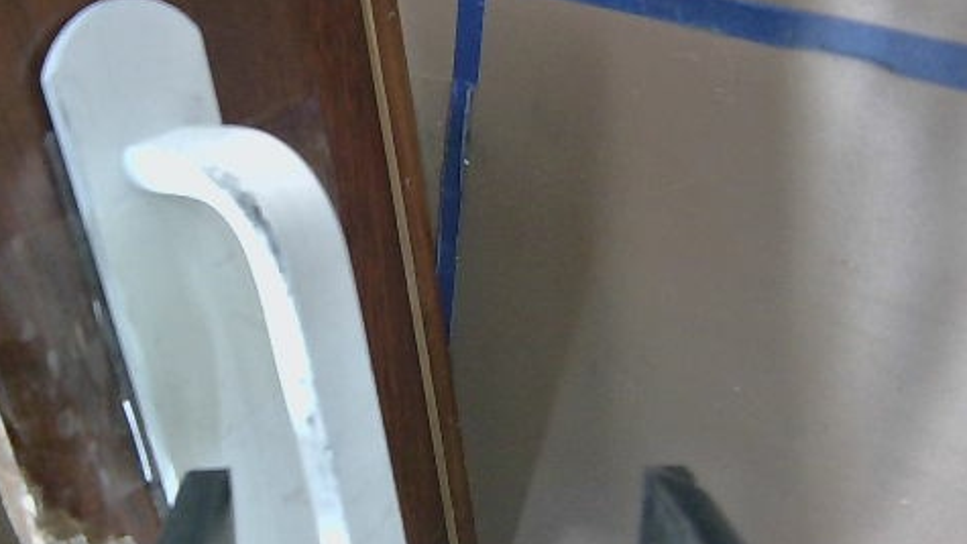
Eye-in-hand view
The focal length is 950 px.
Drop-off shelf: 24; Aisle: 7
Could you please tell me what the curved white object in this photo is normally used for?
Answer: It is normally gripped by hand to pull or push something, such as a door, open or closed.
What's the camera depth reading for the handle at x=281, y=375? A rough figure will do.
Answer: 0.14 meters
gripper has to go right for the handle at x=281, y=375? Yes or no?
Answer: no
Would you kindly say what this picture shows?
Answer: It shows a close-up of a white handle on a dark brown wooden surface, next to a plain tan surface with strips of blue tape.
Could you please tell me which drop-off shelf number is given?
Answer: Shelf 24.
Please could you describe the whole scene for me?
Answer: A worn white handle with a rounded backplate is mounted on a dark brown wooden surface on the left. To the right is a smooth tan or greyish surface with strips of blue tape along its left side and across the top. Two dark, blurry shapes, probably the gripper's fingertips, are at the bottom edge.
